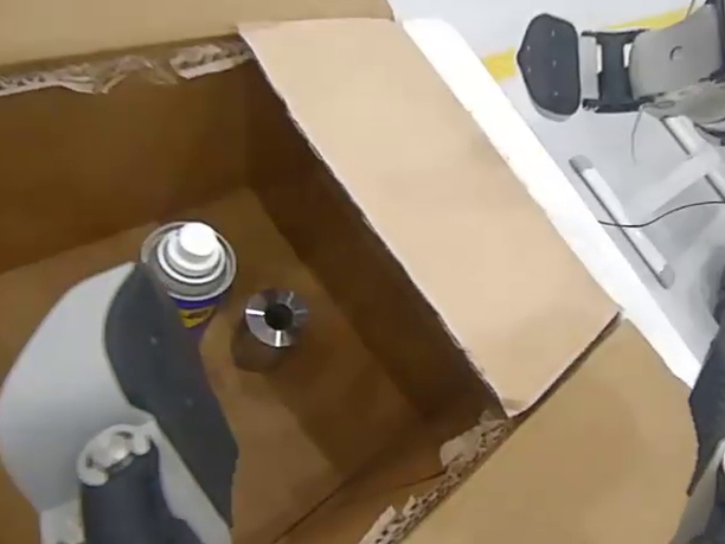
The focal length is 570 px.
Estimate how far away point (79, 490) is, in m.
0.07
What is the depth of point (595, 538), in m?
0.24
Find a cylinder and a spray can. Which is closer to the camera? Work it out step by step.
Cylinder: pixel (271, 322), depth: about 34.5 cm
Spray can: pixel (187, 257), depth: about 26.2 cm
Depths: 26.2 < 34.5
Closer: spray can
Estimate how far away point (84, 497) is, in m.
0.07
